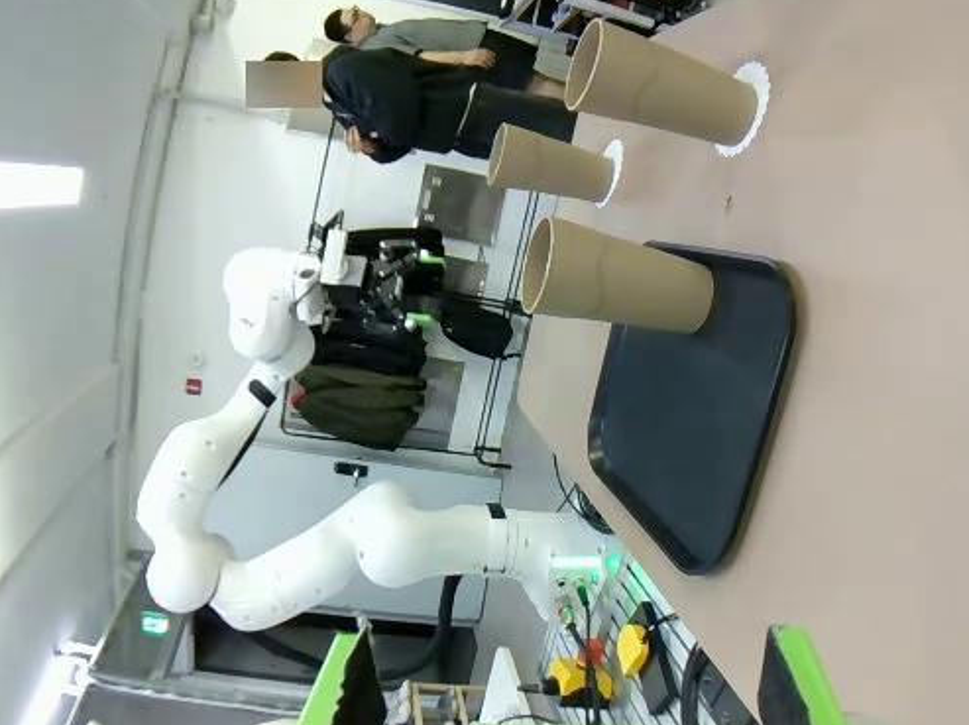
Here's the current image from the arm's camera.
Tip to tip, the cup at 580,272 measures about 17.2 centimetres.
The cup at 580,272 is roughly 6.9 centimetres across.
